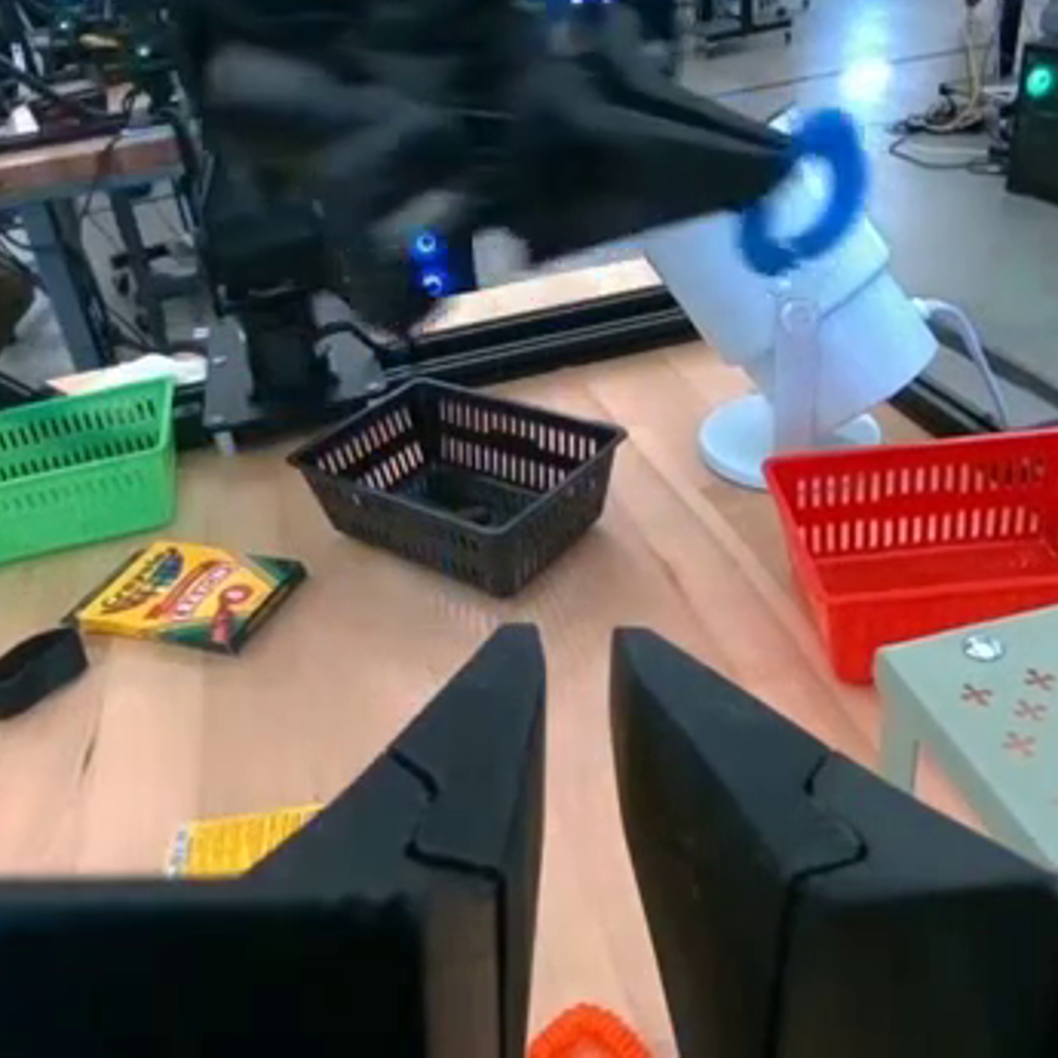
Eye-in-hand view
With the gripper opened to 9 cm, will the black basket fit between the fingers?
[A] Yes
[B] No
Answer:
B
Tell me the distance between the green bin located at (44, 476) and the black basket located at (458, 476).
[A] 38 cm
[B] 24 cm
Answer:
B
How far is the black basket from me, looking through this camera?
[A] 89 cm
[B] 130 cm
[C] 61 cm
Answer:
C
